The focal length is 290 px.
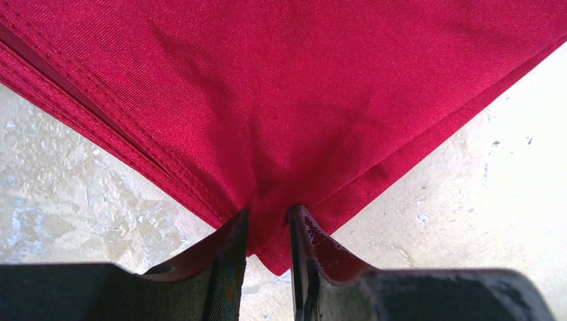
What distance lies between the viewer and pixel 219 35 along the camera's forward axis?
11.0 centimetres

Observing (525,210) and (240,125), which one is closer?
(240,125)

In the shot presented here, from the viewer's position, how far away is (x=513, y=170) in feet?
0.541

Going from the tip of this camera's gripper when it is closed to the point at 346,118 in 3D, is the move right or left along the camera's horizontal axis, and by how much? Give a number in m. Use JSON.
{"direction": "right", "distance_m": 0.035}

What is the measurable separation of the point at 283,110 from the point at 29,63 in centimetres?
9.9

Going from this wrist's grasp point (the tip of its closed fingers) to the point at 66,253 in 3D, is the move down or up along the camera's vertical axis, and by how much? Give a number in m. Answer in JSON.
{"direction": "down", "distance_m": 0.022}

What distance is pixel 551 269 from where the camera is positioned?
0.214 m

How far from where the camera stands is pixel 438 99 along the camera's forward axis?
0.131 meters

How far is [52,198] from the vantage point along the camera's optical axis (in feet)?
0.437

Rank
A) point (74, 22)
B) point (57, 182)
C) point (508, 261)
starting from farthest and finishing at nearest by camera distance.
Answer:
point (508, 261)
point (57, 182)
point (74, 22)

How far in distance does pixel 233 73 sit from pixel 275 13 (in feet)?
0.092

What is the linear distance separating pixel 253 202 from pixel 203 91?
58 mm

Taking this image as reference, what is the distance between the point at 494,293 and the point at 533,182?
0.187m

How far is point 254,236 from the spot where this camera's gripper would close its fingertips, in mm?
17

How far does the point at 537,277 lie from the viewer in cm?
21.5

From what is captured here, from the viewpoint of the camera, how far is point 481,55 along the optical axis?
127 millimetres

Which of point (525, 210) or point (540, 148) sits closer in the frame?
point (540, 148)

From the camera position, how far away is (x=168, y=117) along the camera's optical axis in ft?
0.402

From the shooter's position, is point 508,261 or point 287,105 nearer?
point 287,105

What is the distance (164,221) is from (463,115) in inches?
6.22

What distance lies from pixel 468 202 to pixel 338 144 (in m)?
0.097

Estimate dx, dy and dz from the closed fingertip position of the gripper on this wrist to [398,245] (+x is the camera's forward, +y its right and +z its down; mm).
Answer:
(31, 77, 27)

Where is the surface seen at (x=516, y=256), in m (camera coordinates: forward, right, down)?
(0.201, 0.162, 0.066)

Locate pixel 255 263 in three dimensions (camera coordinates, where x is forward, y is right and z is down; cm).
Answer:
(16.9, -1.9, 5.9)

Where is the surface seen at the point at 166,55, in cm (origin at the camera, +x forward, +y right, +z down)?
(11.2, -4.8, -4.2)

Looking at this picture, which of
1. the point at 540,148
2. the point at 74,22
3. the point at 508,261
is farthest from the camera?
the point at 508,261

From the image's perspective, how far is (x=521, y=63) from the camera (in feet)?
0.430
